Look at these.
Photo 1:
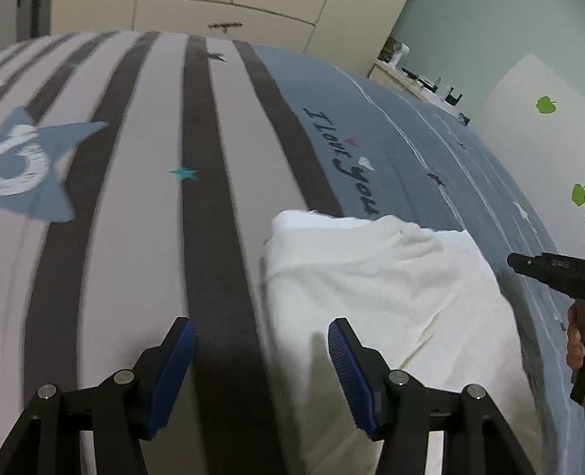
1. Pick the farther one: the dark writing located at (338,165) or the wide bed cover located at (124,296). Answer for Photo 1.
The dark writing.
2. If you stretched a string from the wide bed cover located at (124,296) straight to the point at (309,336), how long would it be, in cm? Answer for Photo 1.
Best guess: 10.6 cm.
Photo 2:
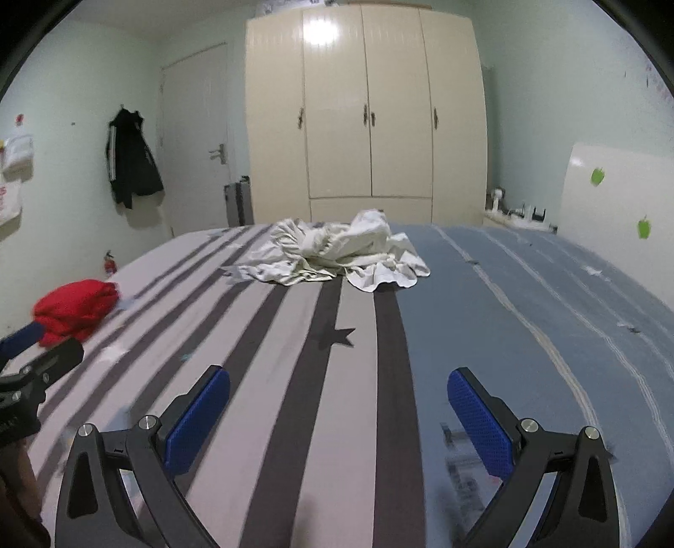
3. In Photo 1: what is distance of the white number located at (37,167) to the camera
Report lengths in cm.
It's 15.2 cm away.
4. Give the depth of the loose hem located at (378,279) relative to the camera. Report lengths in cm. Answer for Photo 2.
It's about 50.3 cm away.
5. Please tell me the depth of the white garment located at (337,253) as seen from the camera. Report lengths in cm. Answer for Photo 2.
It's 54.4 cm away.
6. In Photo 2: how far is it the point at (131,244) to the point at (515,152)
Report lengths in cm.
Roughly 322.5 cm in a straight line.
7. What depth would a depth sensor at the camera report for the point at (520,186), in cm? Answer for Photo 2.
Close to 135.0 cm.
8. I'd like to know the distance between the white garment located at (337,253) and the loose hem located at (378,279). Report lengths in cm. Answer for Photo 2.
It's about 10.4 cm.
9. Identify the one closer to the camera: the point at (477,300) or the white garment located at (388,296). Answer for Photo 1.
The white garment located at (388,296) is closer to the camera.
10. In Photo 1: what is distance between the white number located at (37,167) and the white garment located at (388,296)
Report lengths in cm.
Looks like 29.0 cm.
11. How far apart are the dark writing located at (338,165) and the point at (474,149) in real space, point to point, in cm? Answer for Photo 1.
Close to 71.9 cm.
